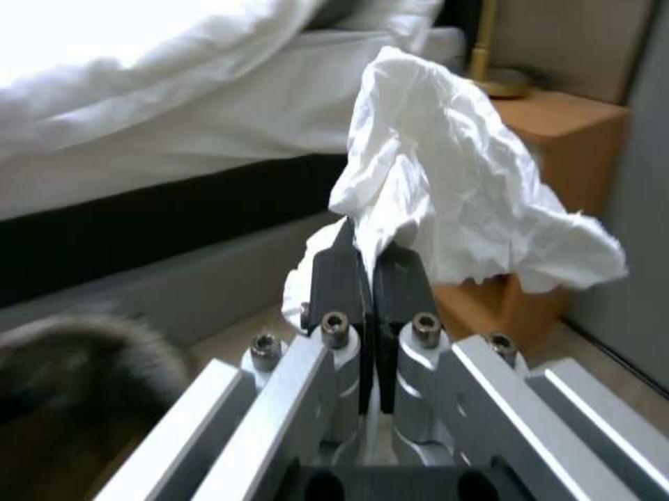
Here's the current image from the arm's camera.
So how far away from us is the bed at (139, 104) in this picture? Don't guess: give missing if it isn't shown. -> Approximately 575 mm.
